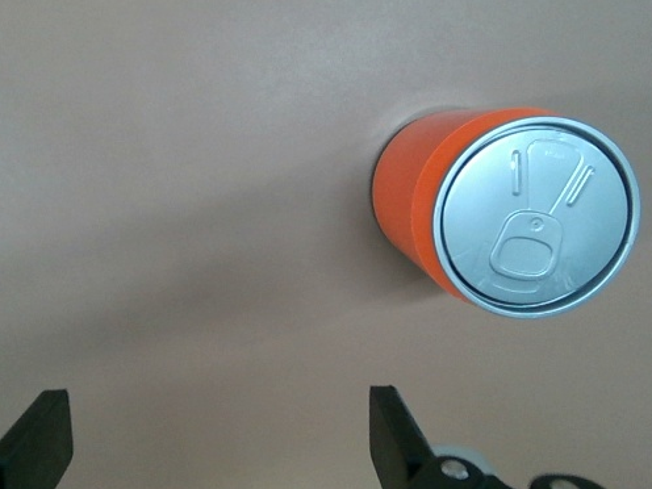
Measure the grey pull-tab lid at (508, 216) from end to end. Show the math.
True size ≈ 16.8 cm
Edges: (434, 216), (638, 216)
Size in pixels = 638 - 434 = 204 px
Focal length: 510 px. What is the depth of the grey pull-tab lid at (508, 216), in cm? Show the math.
Depth = focal length * true size / size in pixels = 510 * 16.8 / 204 = 42.0 cm
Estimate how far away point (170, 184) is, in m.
0.593
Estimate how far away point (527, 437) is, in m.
0.639
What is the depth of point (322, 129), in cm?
57.8
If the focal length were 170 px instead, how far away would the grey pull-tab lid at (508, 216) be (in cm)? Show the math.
Depth = focal length * true size / size in pixels = 170 * 16.8 / 204 = 14.0 cm
